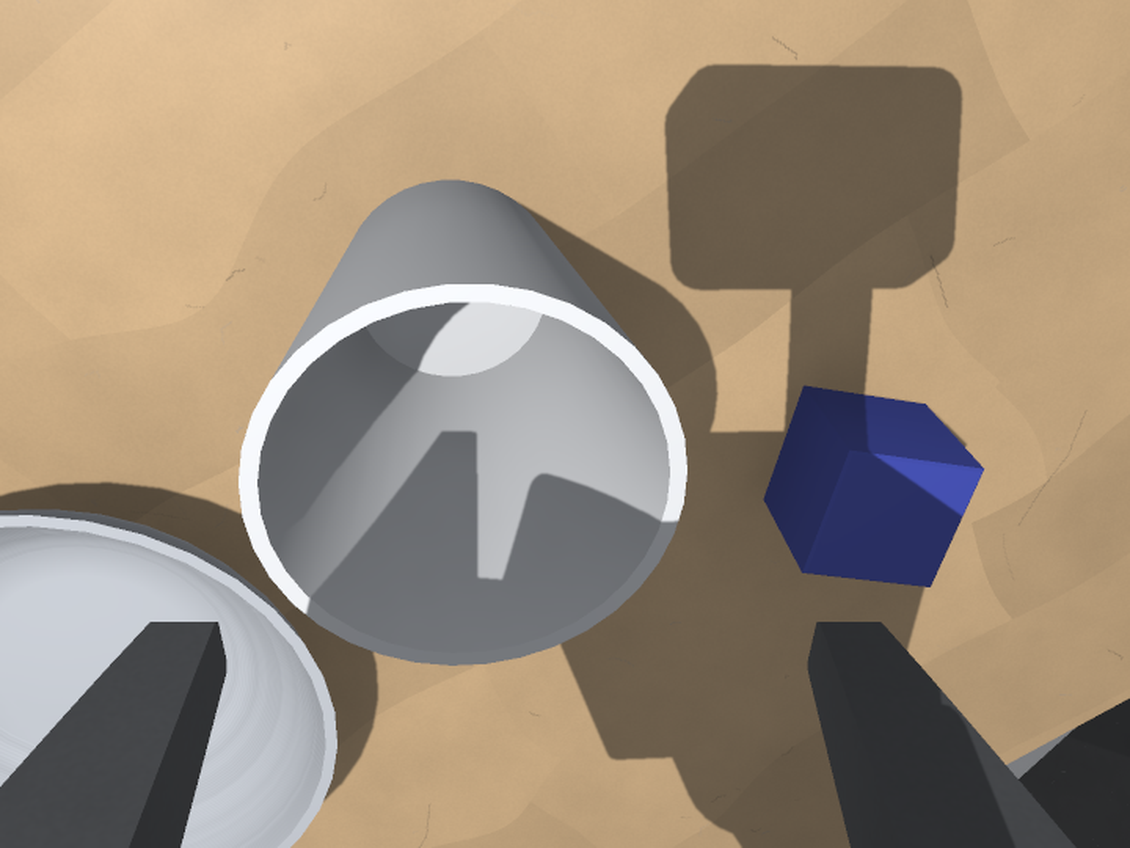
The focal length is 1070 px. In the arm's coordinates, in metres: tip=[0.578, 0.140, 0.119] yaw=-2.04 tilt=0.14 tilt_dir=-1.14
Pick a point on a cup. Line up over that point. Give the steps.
Cup: pixel (460, 442)
Going straight down, the gripper lands at: (465, 225)
Gap right in the image ≈ -0.003 m
Gap up in the image ≈ -0.043 m
Image right, in the arm's axes = (cos(yaw), sin(yaw)) = (cos(-2.04), sin(-2.04)) = (-0.452, -0.892)
Image up, in the arm's axes = (-sin(yaw), cos(yaw)) = (0.892, -0.452)
Move = gap right * image right + gap up * image up = -0.003 * (-0.452, -0.892) + (-0.043) * (0.892, -0.452) = (-0.037, 0.022) m
Target = tip + move = (0.578, 0.140) + (-0.037, 0.022) = (0.541, 0.162) m
Distance to move = sqrt((-0.037)^2 + 0.022^2) = 0.043 m
Lined up to begin with (within 0.02 m)? 0.043 >= 0.02, so no
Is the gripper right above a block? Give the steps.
Block: pixel (870, 487)
Going straight down, the gripper lands at: (465, 225)
Gap right in the image ≈ 0.097 m
Gap up in the image ≈ -0.057 m
Image right, in the arm's axes = (cos(yaw), sin(yaw)) = (cos(-2.04), sin(-2.04)) = (-0.452, -0.892)
Image up, in the arm's axes = (-sin(yaw), cos(yaw)) = (0.892, -0.452)
Move = gap right * image right + gap up * image up = 0.097 * (-0.452, -0.892) + (-0.057) * (0.892, -0.452) = (-0.095, -0.061) m
Target = tip + move = (0.578, 0.140) + (-0.095, -0.061) = (0.483, 0.079) m
Distance to move = sqrt((-0.095)^2 + (-0.061)^2) = 0.113 m
Lined up (within 0.02 m)? 0.113 >= 0.02, so no
